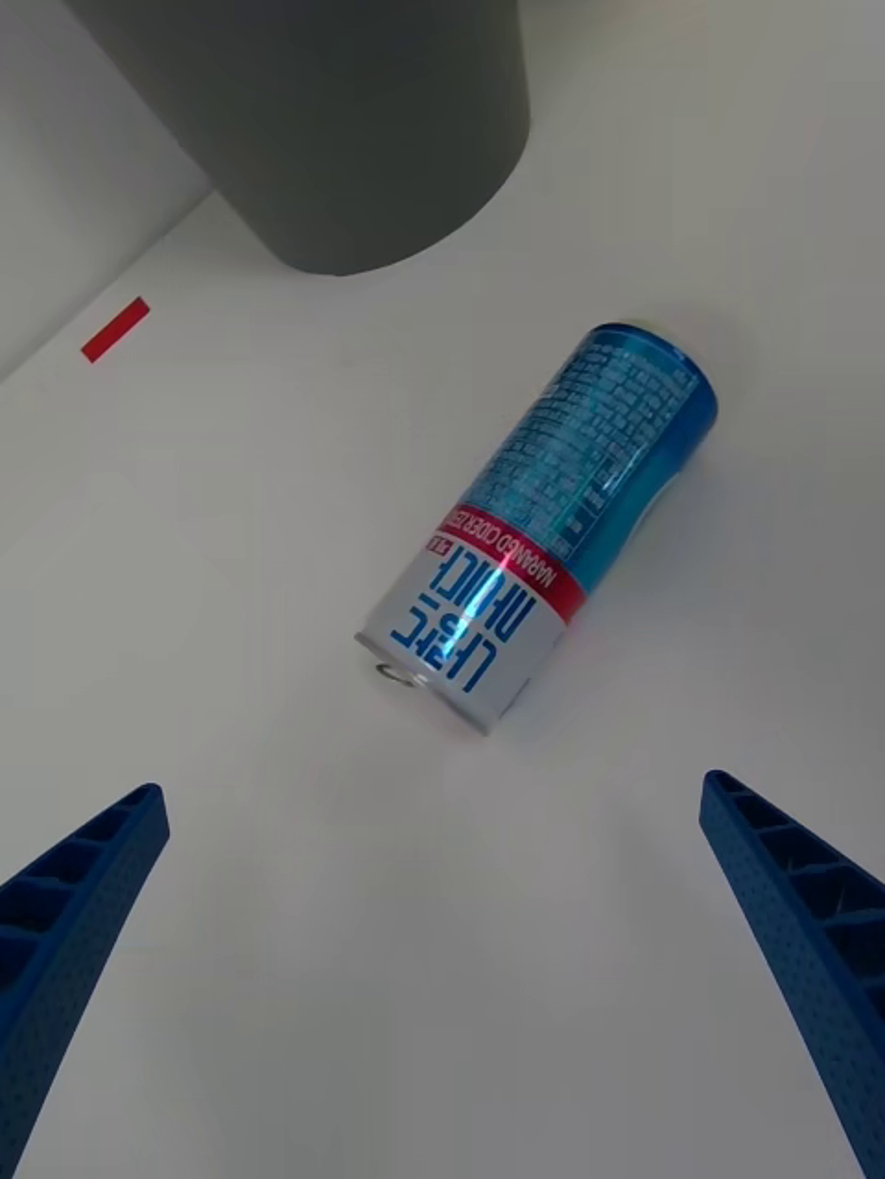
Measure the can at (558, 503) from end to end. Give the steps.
Physical span ~ 12.9 cm
Edge pixels: (419, 686), (678, 348)
Span in the image = sqrt((678 - 419)**2 + (686 - 348)**2) = 426 px
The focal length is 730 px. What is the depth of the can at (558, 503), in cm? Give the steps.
Depth = focal length * physical span / span in the image = 730 * 12.9 / 426 = 22.1 cm
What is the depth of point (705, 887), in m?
0.204
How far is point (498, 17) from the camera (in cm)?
29.1
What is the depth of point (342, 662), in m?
0.273
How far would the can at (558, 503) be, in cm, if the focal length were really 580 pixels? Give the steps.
Depth = focal length * physical span / span in the image = 580 * 12.9 / 426 = 17.6 cm
